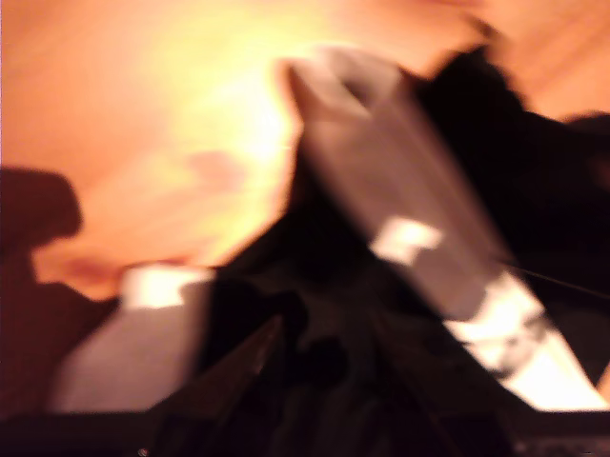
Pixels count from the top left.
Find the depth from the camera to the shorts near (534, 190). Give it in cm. 22.9 cm
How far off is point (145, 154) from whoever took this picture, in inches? 6.9 in
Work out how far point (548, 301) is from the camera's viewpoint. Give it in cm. 23.5 cm
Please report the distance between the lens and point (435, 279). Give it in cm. 21.3 cm
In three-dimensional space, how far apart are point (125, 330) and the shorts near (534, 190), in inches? 8.3 in
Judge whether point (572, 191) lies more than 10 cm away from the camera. yes
